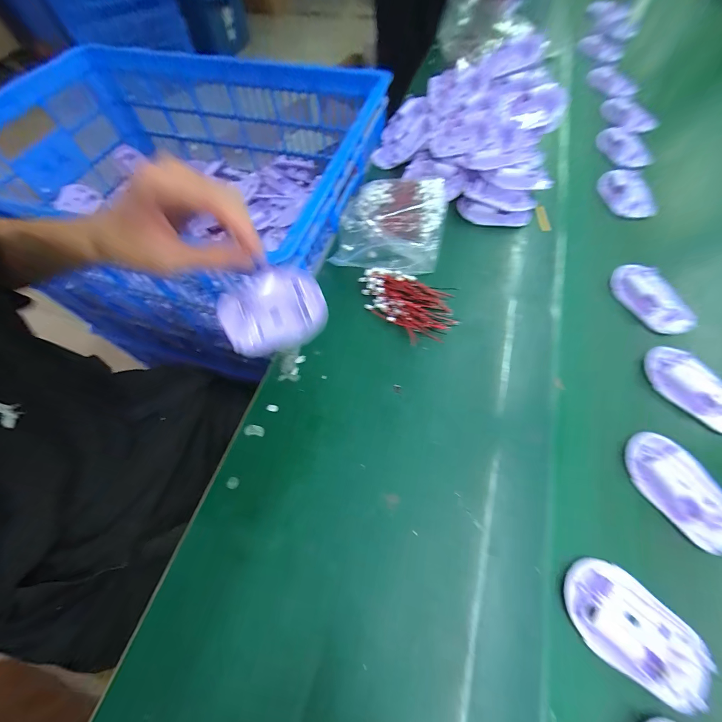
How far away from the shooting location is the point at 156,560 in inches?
12.40

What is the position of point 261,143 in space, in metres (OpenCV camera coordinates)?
(-0.214, -0.468, 0.674)

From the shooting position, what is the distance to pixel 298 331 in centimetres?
30.3

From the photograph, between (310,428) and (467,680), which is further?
(310,428)

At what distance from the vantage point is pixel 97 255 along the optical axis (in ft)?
0.797

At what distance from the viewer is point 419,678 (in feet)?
0.739

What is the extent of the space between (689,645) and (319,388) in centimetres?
35.7

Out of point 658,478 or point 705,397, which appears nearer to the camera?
point 658,478

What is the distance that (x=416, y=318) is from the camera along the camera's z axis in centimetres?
36.8

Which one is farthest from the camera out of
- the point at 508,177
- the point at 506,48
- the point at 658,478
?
the point at 506,48

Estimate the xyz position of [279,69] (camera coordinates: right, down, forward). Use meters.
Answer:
(-0.142, -0.510, 0.549)

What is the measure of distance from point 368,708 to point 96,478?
307 millimetres

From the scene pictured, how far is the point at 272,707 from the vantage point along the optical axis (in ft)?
0.729

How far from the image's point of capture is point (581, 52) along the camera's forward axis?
0.630 m

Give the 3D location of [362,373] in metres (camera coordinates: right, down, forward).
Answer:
(0.001, 0.014, 0.354)

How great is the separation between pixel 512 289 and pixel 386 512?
0.295 metres

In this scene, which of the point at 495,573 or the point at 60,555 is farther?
the point at 60,555

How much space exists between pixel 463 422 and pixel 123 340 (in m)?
0.799

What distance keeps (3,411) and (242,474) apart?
0.618 feet

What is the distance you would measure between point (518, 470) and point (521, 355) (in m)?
0.125

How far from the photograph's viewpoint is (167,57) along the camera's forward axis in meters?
0.581

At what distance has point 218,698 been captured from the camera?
0.226 m

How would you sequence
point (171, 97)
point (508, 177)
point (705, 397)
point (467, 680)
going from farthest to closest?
point (171, 97) → point (508, 177) → point (705, 397) → point (467, 680)
